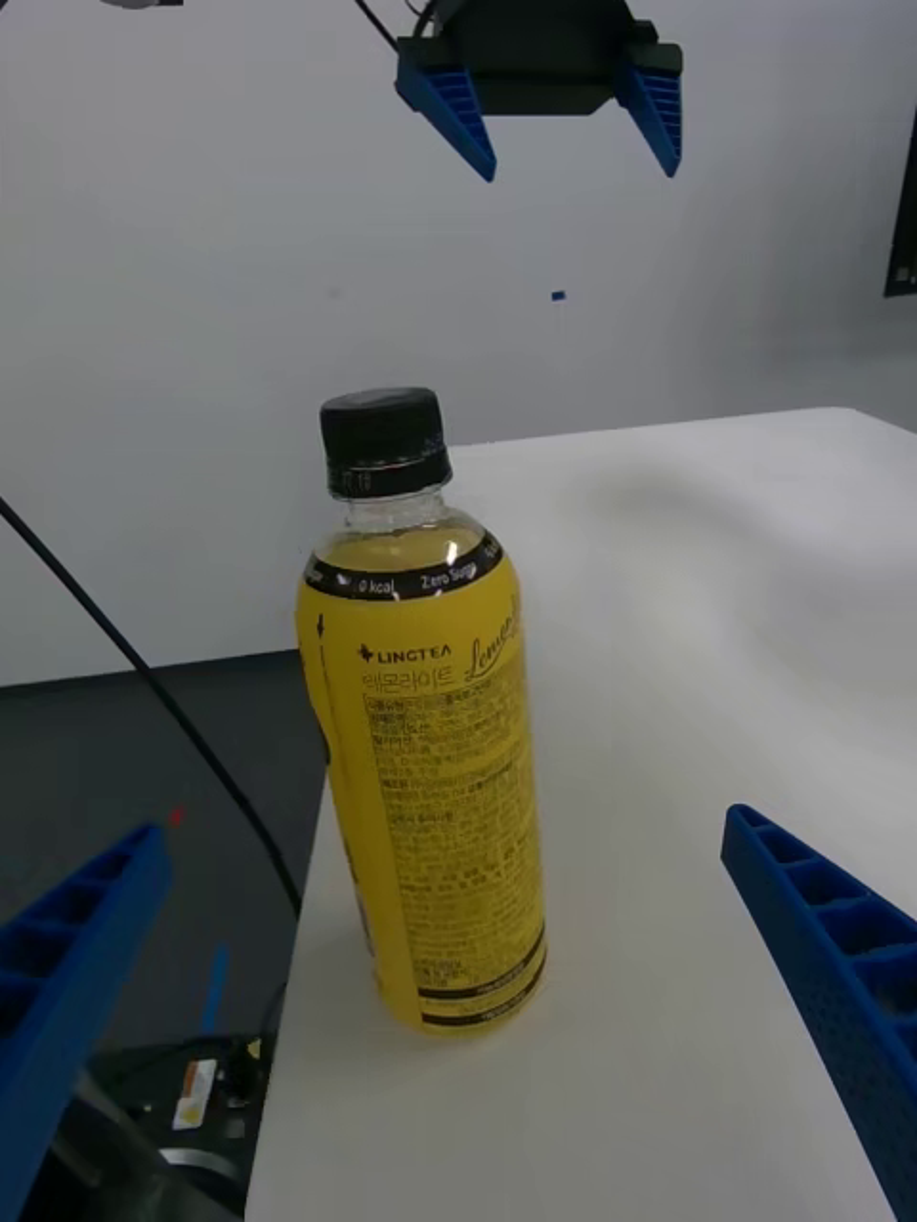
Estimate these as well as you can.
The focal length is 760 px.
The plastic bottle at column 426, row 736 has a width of 58 mm.
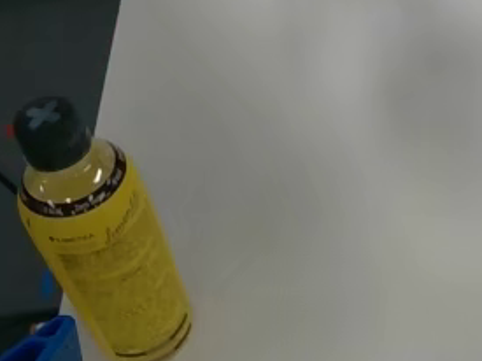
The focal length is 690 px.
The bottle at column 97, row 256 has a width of 61 mm.
